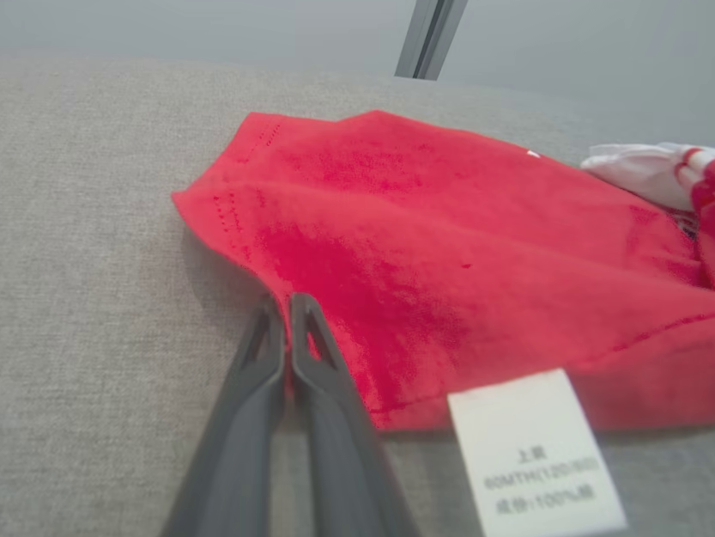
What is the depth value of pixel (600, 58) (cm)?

68 cm.

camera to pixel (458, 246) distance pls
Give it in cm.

12 cm.

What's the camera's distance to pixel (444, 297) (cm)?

11 cm.

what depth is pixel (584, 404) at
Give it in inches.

4 in.

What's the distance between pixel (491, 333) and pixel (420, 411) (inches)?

1 in.

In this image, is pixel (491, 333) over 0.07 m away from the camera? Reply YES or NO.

YES.

